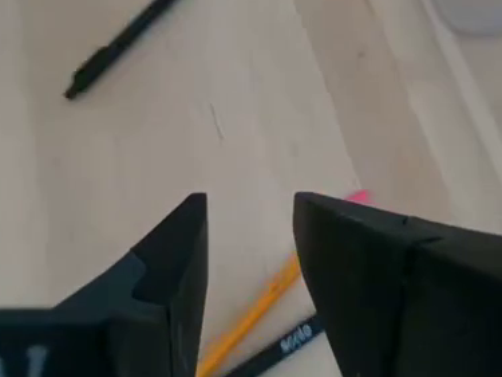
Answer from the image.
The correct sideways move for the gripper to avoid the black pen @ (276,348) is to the left.
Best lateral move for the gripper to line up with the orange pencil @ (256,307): right.
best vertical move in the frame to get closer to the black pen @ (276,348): down
